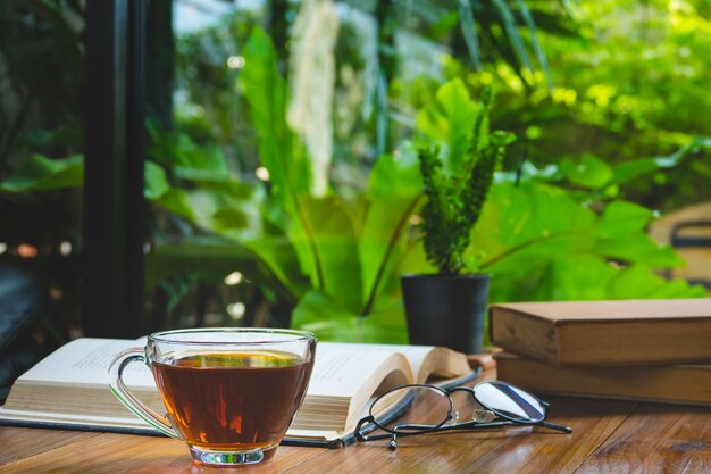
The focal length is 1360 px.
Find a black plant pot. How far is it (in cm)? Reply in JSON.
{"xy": [446, 309], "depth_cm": 112.2}
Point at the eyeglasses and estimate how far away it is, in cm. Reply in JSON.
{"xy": [452, 410], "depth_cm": 90.9}
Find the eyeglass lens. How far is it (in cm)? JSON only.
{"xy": [419, 412], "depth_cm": 91.4}
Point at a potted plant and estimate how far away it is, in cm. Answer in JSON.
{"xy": [449, 241], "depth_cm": 113.5}
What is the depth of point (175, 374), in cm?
74.0
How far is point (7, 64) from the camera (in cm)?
152.5
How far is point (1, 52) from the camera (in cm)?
152.4
